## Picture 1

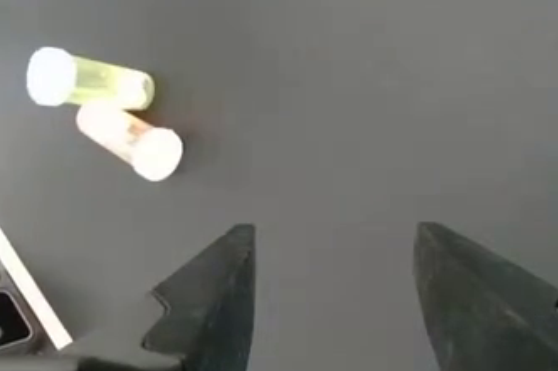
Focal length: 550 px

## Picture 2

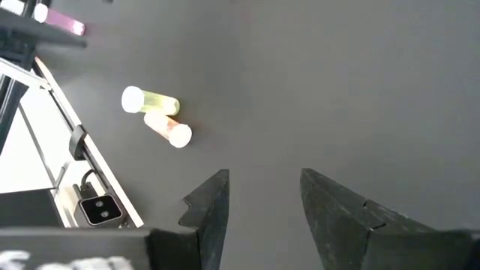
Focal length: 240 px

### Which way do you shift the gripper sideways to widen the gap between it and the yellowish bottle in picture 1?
Right.

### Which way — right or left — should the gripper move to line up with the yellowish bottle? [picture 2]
Left.

